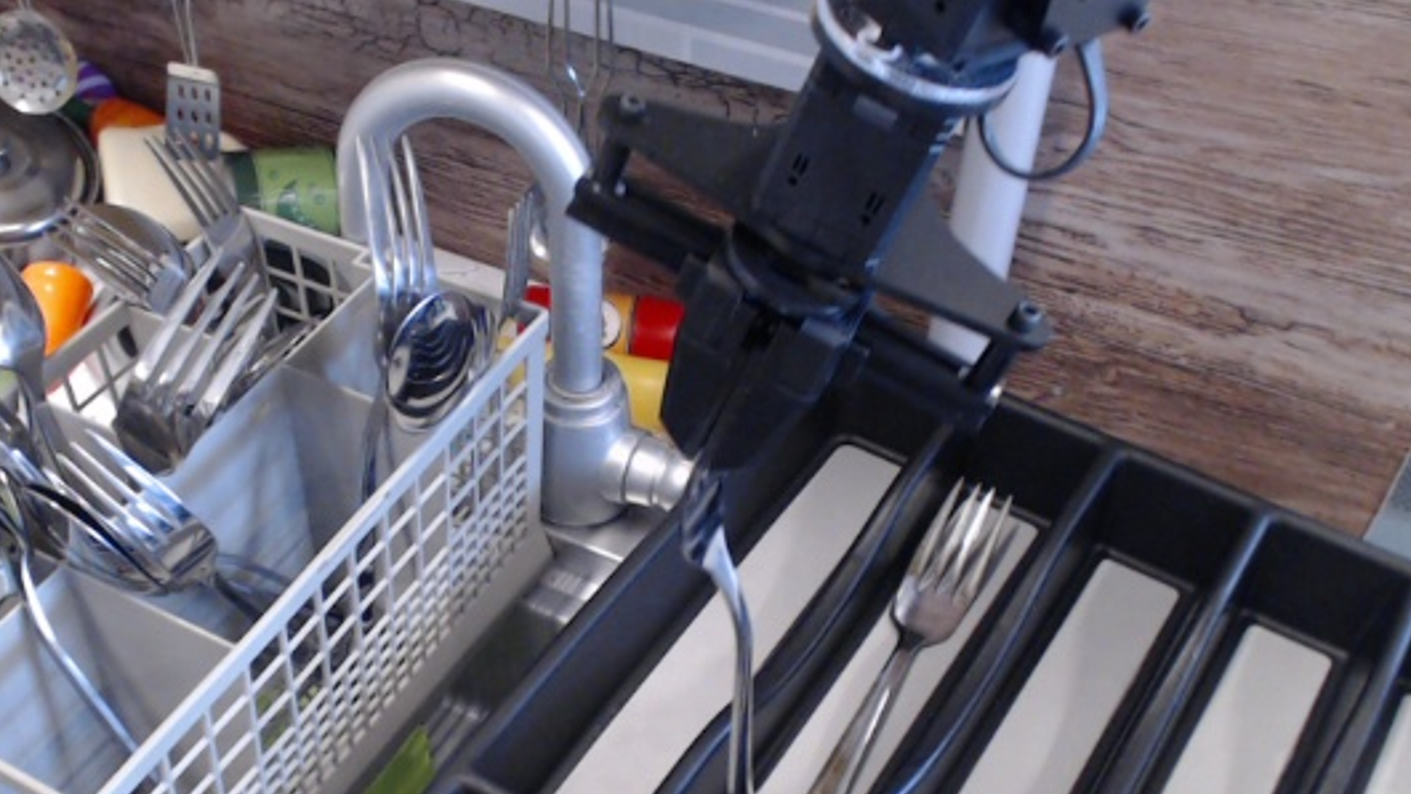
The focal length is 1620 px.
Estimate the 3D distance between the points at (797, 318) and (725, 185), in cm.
3.4
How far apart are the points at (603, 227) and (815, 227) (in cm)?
5.1
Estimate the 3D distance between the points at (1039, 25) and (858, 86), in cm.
3.5
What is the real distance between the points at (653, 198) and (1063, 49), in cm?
9.3
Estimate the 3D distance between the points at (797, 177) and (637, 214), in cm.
4.2
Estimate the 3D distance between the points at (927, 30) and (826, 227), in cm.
4.7
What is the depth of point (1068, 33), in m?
0.284
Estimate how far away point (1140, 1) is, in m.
0.292
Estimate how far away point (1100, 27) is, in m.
0.290
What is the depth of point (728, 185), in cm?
32.7
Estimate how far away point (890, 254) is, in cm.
32.8
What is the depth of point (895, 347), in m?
0.339
